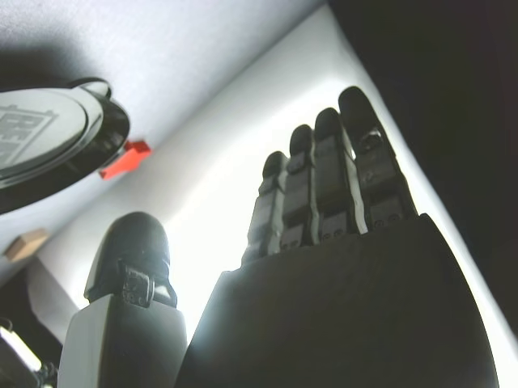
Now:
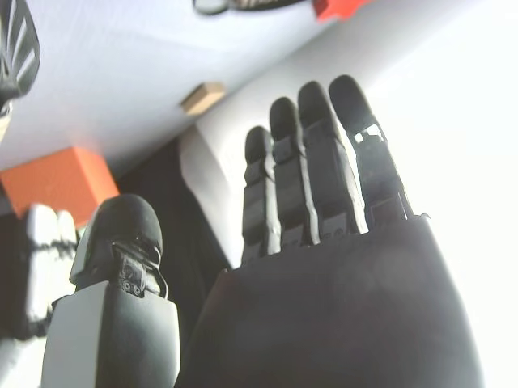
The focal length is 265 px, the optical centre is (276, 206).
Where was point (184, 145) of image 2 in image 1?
[31, 278]
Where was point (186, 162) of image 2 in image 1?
[35, 296]
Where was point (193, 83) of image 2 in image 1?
[10, 238]
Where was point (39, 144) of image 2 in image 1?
out of view
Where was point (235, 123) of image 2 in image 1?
[74, 251]
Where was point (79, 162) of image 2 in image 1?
out of view
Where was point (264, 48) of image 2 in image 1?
[72, 199]
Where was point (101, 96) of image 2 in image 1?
out of view
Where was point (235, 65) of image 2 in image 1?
[47, 216]
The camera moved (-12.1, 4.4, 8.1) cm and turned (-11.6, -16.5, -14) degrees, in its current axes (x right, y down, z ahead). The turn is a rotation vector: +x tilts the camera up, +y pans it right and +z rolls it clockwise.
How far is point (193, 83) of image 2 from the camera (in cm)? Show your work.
Same point in image 1: (10, 238)
Lens distortion: too large to triangulate
Depth ≈ 31.4 cm
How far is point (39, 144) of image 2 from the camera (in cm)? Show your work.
Same point in image 1: out of view, so can't triangulate
Depth ≈ 30.9 cm
